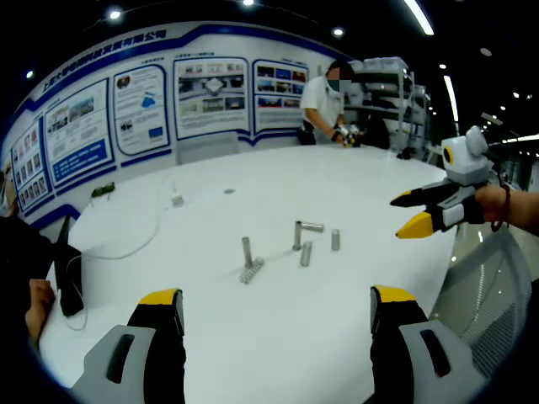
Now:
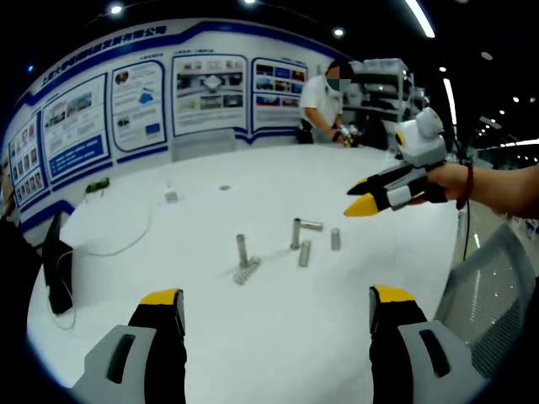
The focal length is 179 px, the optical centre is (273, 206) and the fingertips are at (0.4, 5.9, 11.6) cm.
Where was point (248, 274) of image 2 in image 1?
[253, 275]
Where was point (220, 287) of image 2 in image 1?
[225, 287]
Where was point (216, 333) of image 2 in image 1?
[222, 330]
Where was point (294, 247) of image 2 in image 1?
[296, 248]
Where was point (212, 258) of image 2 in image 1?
[218, 260]
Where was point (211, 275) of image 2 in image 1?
[218, 276]
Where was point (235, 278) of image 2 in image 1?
[240, 278]
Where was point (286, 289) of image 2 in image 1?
[289, 287]
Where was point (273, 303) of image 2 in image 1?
[276, 301]
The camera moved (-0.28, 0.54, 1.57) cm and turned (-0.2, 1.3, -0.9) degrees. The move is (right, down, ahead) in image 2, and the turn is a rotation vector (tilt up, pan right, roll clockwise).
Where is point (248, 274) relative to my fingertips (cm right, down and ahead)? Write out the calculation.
Match in image 1: (253, 275)
Lens distortion: small
Without the rotation = (253, 275) rotated by (0.2, -1.3, 0.9) degrees = (248, 274)
Parallax in x = 248 - 248 = 0 px, too small to triangulate
Depth ≈ 25.3 cm
Right of the camera ≈ -3.8 cm
Down from the camera ≈ 10.3 cm
Offset = (right, down, depth) - fingertips = (-3.8, 10.3, 25.3) - (0.4, 5.9, 11.6) = (-4.2, 4.4, 13.7) cm
Is that point where the fingertips would close? no
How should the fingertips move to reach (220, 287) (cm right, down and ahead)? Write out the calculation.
Match in image 1: (225, 287)
Lens distortion: small
Without the rotation = (225, 287) rotated by (0.2, -1.3, 0.9) degrees = (219, 286)
Parallax in x = 219 - 220 = -1 px, too small to triangulate
Depth ≈ 23.0 cm
Right of the camera ≈ -7.6 cm
Down from the camera ≈ 11.6 cm
Offset = (right, down, depth) - fingertips = (-7.6, 11.6, 23.0) - (0.4, 5.9, 11.6) = (-8.0, 5.7, 11.4) cm
Is that point where the fingertips would close? no
